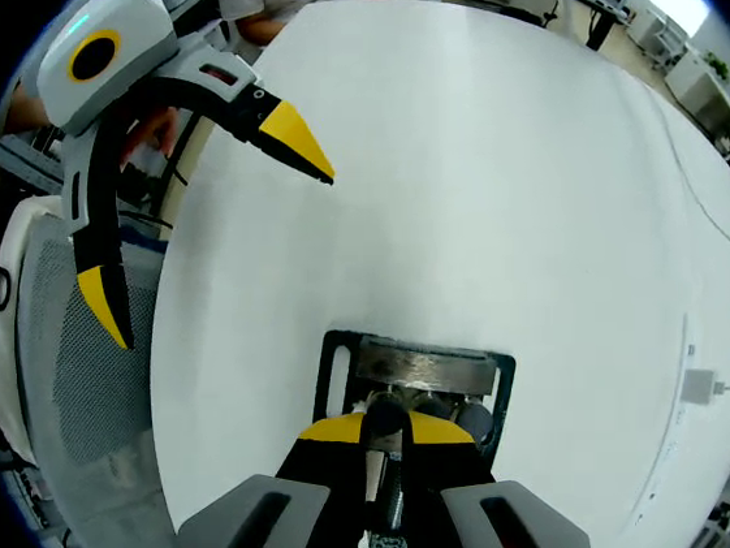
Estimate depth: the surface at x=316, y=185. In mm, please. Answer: 211 mm
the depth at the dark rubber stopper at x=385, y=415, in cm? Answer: 10.5 cm
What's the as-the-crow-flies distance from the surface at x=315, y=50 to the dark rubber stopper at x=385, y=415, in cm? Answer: 37.3 cm
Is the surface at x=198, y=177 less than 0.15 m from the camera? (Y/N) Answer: N
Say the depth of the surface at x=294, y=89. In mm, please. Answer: 239 mm
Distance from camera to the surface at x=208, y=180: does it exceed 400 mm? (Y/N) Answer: N
